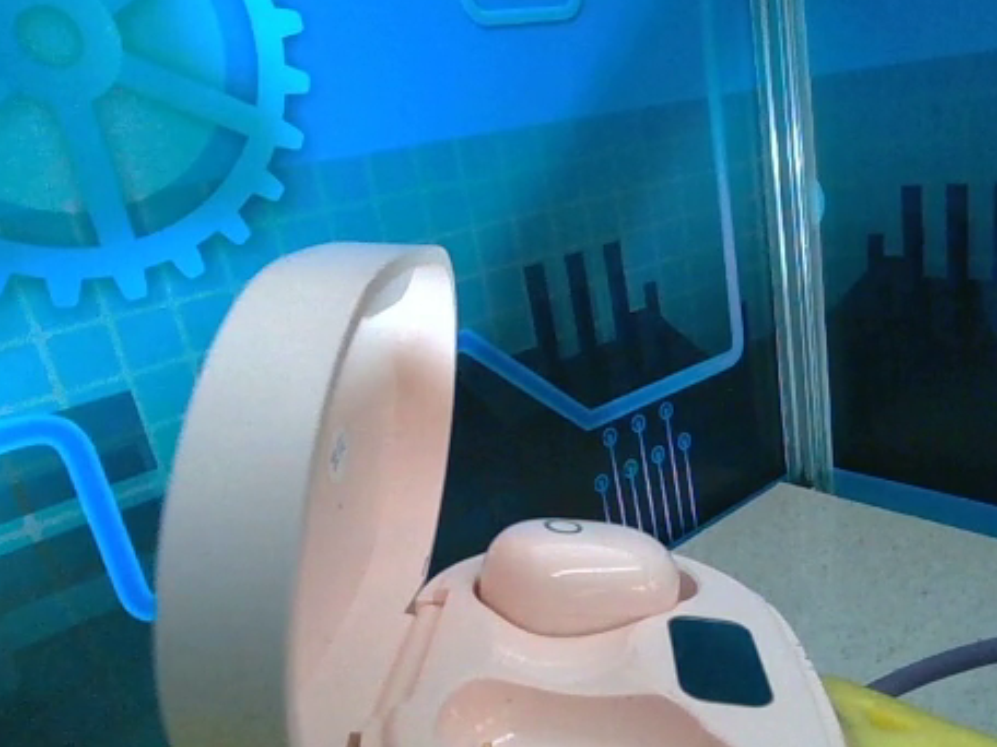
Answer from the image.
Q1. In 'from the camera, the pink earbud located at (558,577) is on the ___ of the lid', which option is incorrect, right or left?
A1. Left.

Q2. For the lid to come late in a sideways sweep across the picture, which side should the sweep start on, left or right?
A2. Right.

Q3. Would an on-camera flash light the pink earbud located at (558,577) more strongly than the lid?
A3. No.

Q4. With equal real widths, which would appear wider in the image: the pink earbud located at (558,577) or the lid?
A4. The lid.

